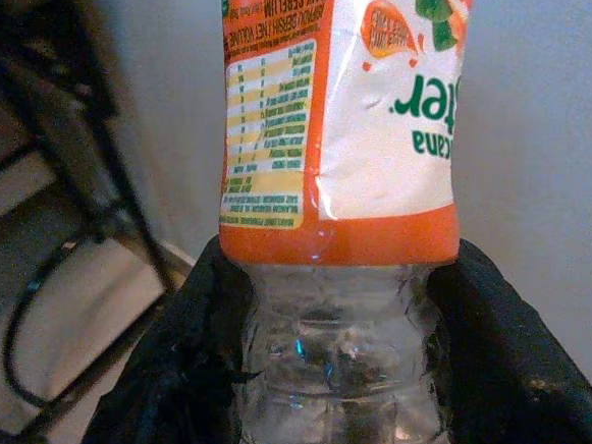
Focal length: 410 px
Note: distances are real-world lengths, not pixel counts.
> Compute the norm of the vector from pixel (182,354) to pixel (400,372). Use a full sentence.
The Euclidean distance from pixel (182,354) to pixel (400,372) measures 38 millimetres.
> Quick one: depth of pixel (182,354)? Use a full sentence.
The camera is separated from pixel (182,354) by 62 millimetres.
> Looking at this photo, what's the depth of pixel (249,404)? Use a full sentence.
Measured from the camera, pixel (249,404) is 77 millimetres away.
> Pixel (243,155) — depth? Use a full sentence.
Looking through the camera, pixel (243,155) is about 67 millimetres away.
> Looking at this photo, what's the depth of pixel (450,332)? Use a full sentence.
Pixel (450,332) lies at roughly 73 millimetres from the camera.
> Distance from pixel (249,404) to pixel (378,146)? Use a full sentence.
Taking depth into account, pixel (378,146) and pixel (249,404) are 53 millimetres apart.
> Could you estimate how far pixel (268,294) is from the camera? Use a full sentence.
Pixel (268,294) is at a depth of 72 millimetres.
